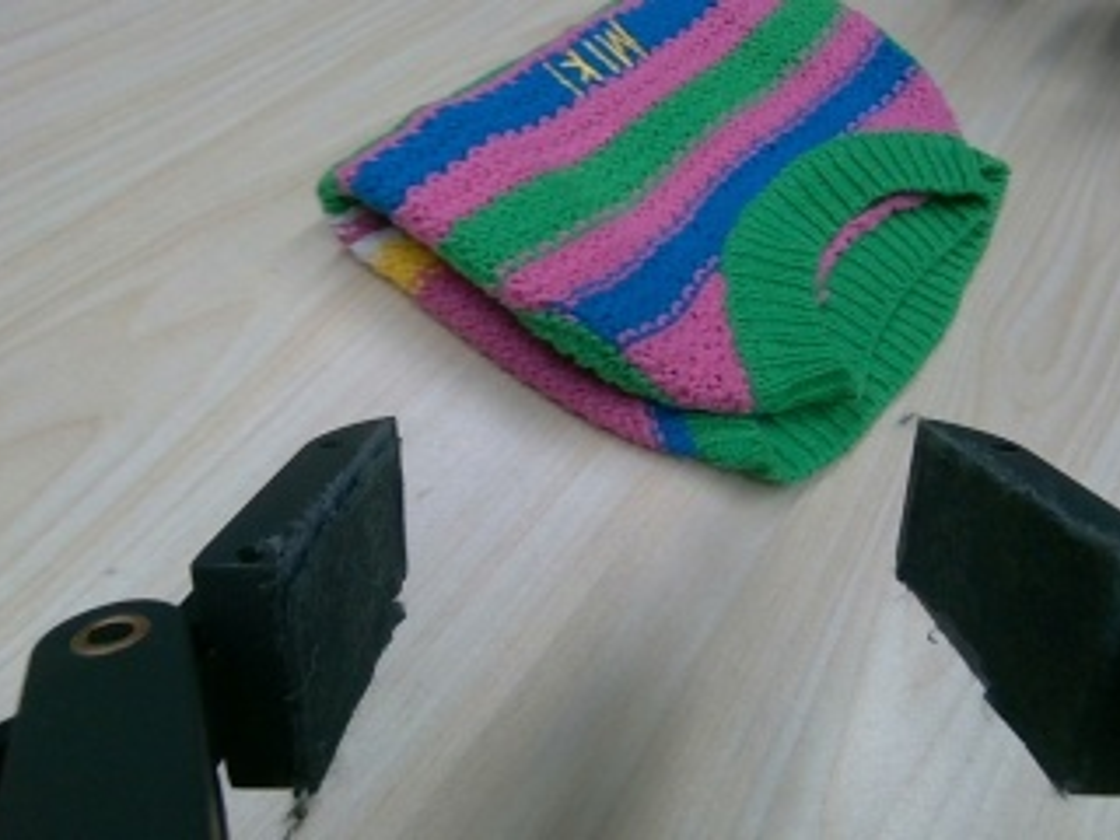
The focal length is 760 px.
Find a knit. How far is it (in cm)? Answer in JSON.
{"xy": [684, 211], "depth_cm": 19.0}
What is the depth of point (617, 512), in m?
0.162
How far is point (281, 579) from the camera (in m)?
0.066
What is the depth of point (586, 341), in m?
0.160
